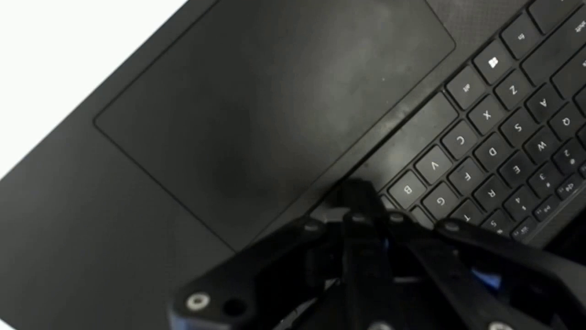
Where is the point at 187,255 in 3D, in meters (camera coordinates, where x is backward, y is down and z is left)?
(-0.165, 0.044, 0.053)

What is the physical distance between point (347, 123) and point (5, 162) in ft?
0.51

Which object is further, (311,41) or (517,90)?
(517,90)

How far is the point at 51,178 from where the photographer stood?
149 millimetres

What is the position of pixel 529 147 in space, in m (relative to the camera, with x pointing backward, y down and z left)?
(-0.183, -0.010, -0.127)

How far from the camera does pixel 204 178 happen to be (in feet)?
0.52

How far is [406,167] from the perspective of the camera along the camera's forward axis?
0.17 meters

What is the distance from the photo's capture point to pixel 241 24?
0.487ft

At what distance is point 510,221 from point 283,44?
0.519 ft

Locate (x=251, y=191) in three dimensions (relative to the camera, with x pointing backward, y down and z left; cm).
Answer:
(-16.4, 1.3, 2.1)

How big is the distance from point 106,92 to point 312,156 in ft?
0.32

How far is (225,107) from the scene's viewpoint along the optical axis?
15.5cm

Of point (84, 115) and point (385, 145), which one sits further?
point (385, 145)

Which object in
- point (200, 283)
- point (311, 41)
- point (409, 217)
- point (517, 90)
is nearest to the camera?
point (200, 283)

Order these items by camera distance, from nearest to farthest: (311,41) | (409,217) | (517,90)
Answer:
1. (409,217)
2. (311,41)
3. (517,90)

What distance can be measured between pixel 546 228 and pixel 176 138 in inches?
8.30

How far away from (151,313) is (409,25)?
18.9 centimetres

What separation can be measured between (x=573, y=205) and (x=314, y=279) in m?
0.17

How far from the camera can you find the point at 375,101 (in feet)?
0.54

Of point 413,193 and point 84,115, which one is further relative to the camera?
point 413,193

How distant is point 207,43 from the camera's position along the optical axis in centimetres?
14.8

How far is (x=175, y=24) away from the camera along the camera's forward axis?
145mm

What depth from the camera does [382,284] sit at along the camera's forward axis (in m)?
0.08
